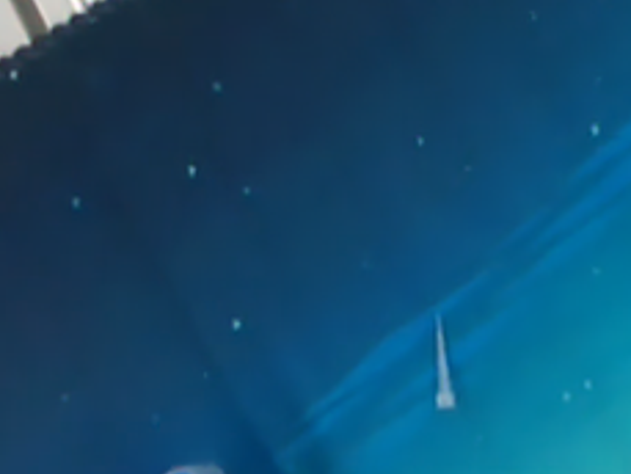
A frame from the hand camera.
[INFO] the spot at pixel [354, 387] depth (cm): 44.8
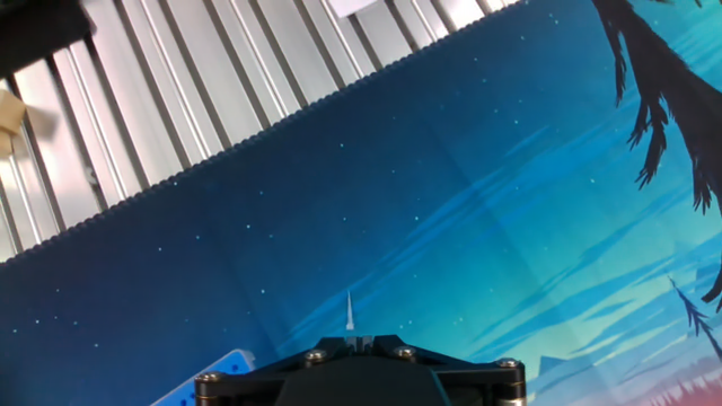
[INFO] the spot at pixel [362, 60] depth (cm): 49.2
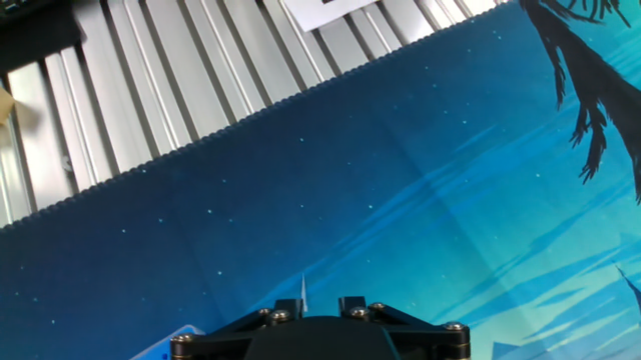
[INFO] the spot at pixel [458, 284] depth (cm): 39.1
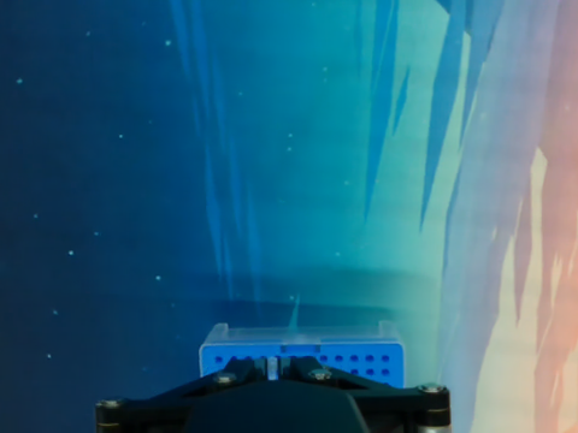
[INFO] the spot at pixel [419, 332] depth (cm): 35.3
